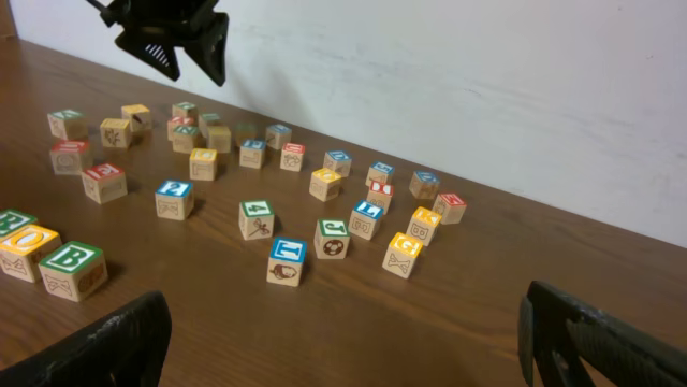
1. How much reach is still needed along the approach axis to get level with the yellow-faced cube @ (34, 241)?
Estimated 159mm.
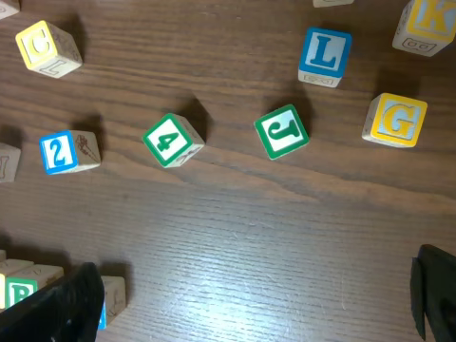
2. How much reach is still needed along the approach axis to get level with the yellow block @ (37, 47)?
Estimated 185mm.
